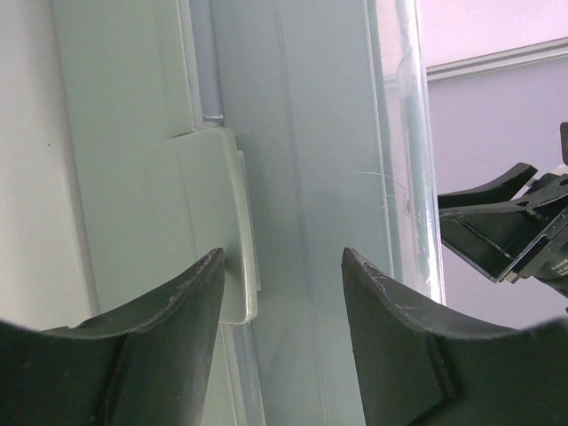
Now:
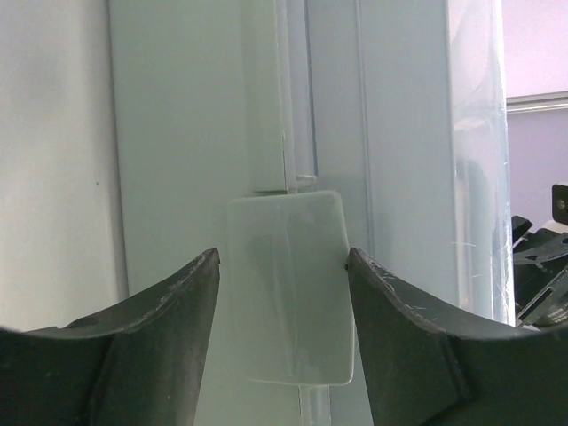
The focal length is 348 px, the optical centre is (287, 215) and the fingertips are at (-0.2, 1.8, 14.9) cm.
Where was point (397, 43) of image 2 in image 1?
out of view
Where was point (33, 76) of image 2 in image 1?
out of view
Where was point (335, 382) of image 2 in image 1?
[235, 322]
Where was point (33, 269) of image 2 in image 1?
out of view
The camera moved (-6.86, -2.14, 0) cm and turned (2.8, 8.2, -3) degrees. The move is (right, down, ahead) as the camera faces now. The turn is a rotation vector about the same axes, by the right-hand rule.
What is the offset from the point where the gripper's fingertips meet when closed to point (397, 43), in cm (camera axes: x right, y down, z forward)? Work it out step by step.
In image 1: out of view, so can't triangulate
Depth by eye ≈ 18.0 cm
Right of the camera ≈ 5.8 cm
Down from the camera ≈ -9.0 cm
From the fingertips = (right, down, depth) − fingertips = (5.8, -9.0, 18.0) − (-0.2, 1.8, 14.9) = (6.0, -10.8, 3.1) cm
Between the fingers? no
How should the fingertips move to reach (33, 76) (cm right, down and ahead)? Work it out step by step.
In image 1: out of view, so can't triangulate
Depth by eye ≈ 15.1 cm
Right of the camera ≈ -11.2 cm
Down from the camera ≈ -6.1 cm
From the fingertips = (right, down, depth) − fingertips = (-11.2, -6.1, 15.1) − (-0.2, 1.8, 14.9) = (-11.0, -7.9, 0.2) cm
Between the fingers? no
